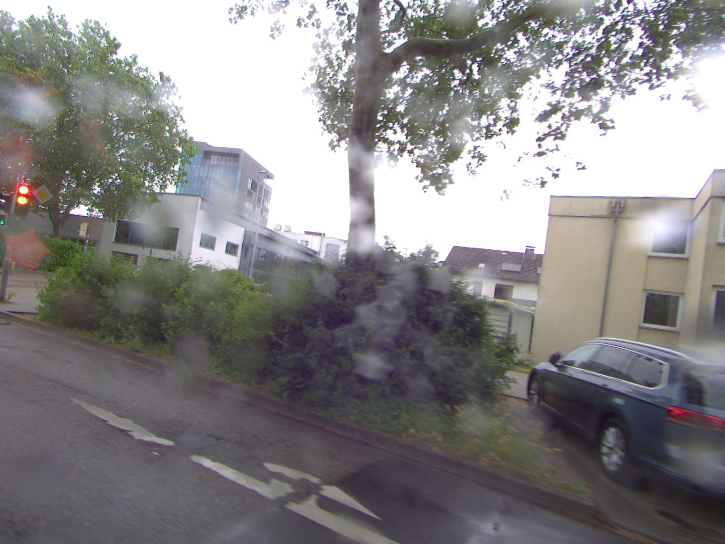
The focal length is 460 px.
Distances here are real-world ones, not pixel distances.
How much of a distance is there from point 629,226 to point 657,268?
1.94 m

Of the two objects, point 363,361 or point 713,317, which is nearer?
point 363,361

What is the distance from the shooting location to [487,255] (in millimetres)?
58997

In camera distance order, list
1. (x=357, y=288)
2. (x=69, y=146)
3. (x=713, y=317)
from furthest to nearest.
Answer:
(x=69, y=146)
(x=713, y=317)
(x=357, y=288)

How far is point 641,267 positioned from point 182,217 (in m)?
42.4

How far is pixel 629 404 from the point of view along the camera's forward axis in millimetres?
5011

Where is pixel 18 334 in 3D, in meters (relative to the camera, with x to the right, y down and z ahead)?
(-6.18, 1.08, 7.85)

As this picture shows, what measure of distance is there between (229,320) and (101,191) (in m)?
36.1

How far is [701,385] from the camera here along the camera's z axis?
4.36 m

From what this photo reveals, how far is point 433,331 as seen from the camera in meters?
6.73

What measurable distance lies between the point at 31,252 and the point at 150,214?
11004 millimetres

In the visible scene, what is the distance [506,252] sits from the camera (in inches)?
2342

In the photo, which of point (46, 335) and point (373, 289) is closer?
point (373, 289)

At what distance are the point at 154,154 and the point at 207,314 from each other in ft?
133

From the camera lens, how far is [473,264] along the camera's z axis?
5676 centimetres

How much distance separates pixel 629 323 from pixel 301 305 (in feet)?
56.8

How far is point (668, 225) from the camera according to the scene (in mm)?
21234

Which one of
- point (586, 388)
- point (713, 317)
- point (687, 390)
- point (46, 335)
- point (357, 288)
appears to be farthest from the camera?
point (713, 317)

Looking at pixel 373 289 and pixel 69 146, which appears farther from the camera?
pixel 69 146

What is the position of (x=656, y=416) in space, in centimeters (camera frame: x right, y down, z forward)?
(280, 133, 454)

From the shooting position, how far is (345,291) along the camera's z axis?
6834 mm

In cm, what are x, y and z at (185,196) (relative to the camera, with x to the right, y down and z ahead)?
(-1908, -776, 4835)

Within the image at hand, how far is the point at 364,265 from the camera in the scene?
7492mm
